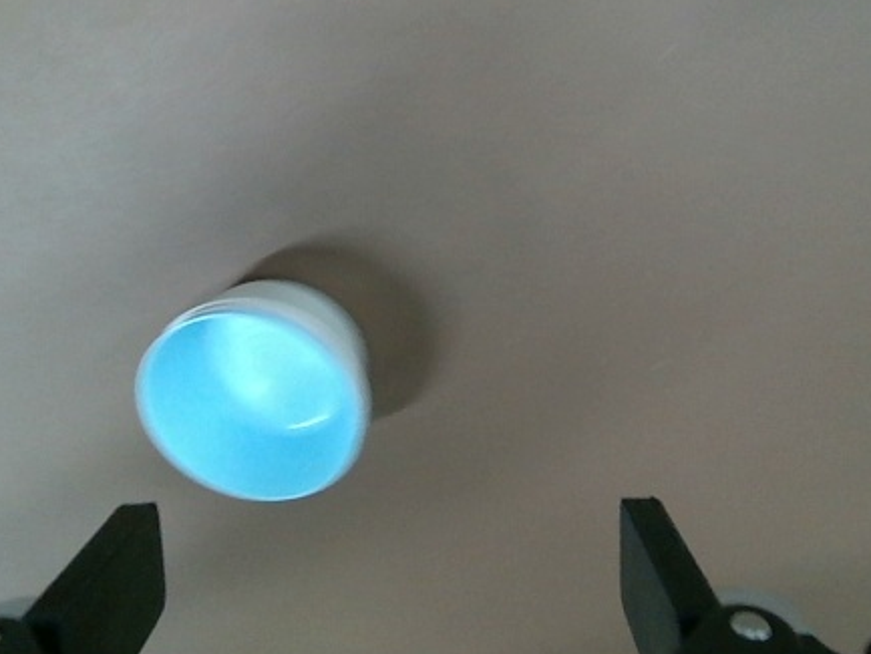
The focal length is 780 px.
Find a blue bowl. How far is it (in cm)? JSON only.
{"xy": [254, 405], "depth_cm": 42.1}
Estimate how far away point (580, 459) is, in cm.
46.0
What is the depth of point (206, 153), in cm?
40.5
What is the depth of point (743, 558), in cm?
47.4
